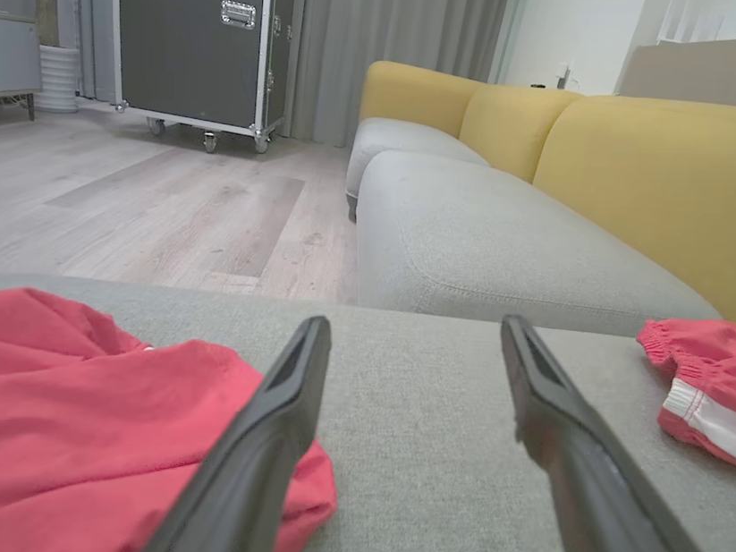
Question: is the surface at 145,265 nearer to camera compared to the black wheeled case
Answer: Yes.

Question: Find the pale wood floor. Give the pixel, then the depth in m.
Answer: 63,194, 1.52m

